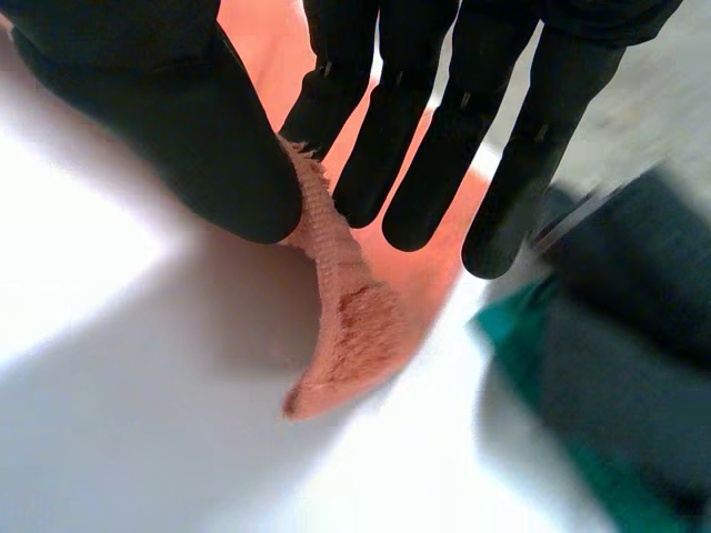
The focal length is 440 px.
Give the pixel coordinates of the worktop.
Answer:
(111,433)

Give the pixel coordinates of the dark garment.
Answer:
(632, 337)

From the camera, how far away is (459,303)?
0.851 ft
